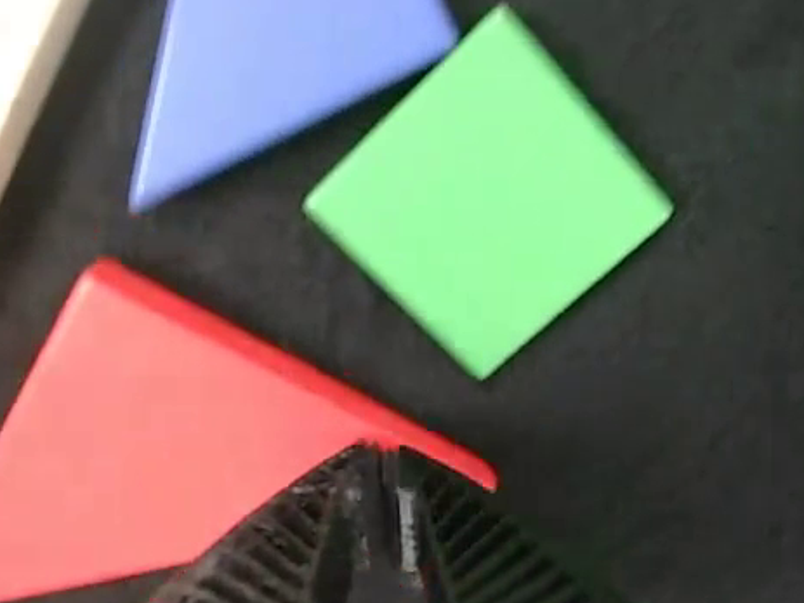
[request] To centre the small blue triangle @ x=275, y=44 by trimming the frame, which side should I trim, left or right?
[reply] right
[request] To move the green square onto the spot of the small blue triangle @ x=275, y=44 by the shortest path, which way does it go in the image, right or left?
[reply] left
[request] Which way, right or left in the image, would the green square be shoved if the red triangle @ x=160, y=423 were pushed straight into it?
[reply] right
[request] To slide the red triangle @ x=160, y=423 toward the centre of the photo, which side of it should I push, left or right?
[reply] left
